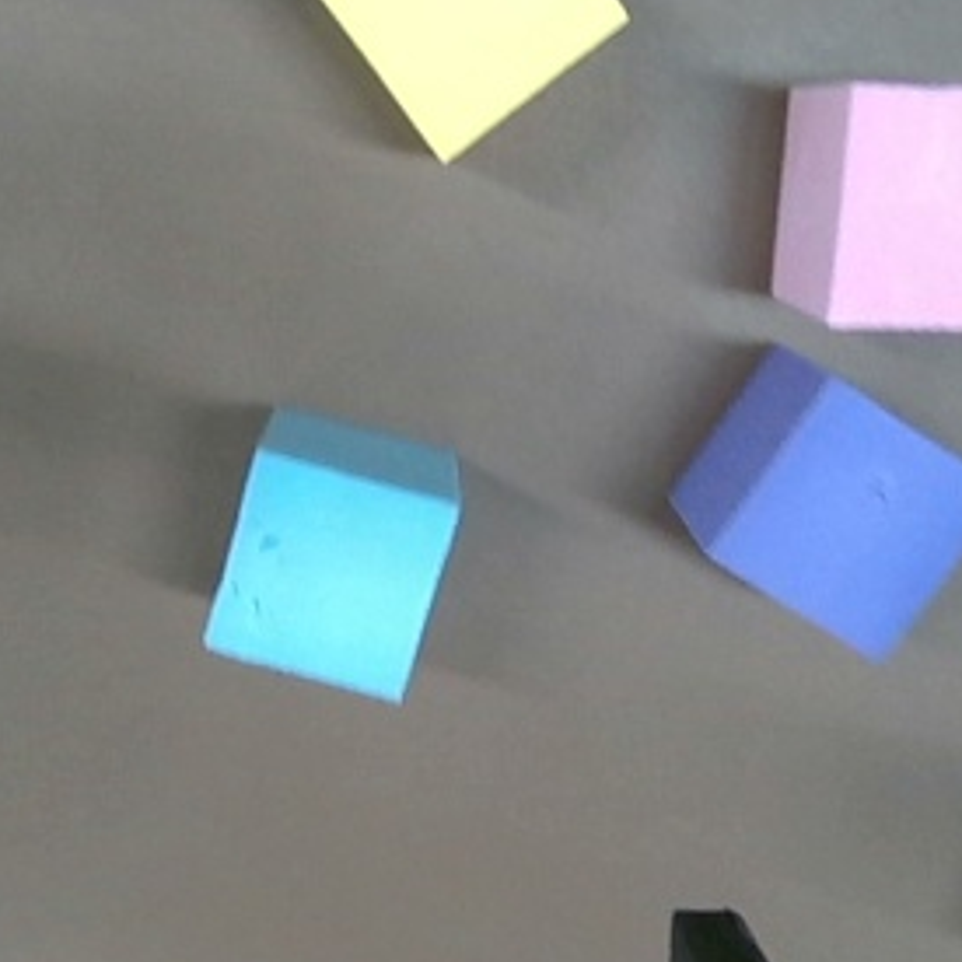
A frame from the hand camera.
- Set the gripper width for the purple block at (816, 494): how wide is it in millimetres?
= 76
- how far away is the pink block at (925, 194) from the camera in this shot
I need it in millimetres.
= 351
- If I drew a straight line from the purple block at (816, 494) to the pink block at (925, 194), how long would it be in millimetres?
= 84
